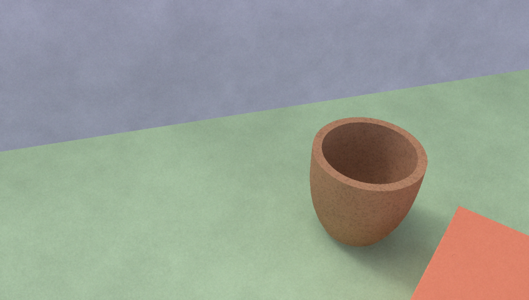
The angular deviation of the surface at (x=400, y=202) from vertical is 2 degrees.
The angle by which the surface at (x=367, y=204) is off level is 88 degrees.
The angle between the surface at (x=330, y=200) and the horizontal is 86 degrees.
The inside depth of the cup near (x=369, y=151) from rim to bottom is 4.8cm.
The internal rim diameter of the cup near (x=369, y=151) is 4.7cm.
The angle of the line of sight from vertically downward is 50 degrees.
